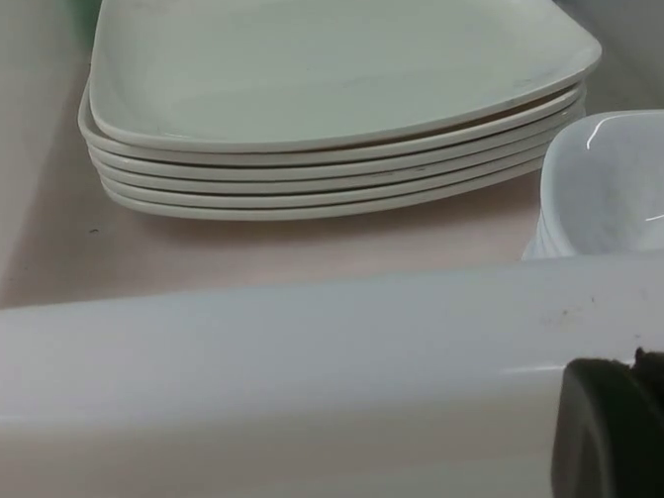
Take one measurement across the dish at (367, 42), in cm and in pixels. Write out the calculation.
Actual size ≈ 23.5 cm
Edges: (90, 78), (562, 11)
Apparent size = √((562 - 90)² + (78 - 11)²) = 477 px
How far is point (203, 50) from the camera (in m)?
0.495
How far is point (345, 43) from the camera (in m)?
0.492
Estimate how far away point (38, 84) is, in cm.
49.0
